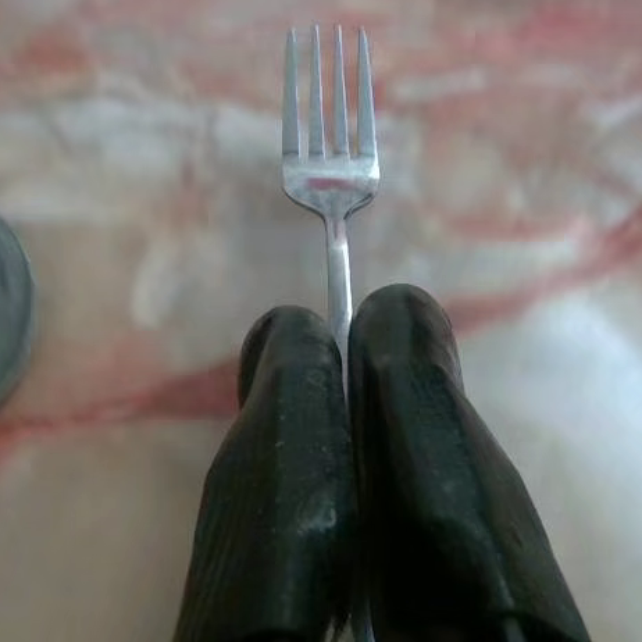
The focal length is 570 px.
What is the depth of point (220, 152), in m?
0.185
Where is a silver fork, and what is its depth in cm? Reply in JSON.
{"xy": [332, 184], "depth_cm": 14.5}
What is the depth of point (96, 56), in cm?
23.3
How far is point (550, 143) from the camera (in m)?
0.179
